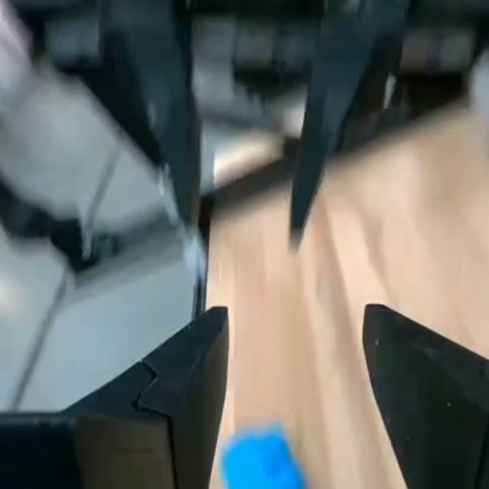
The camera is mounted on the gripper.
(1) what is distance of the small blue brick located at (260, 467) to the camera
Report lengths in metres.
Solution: 0.356 metres
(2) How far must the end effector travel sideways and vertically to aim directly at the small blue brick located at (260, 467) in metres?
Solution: 0.005 metres left; 0.238 metres down
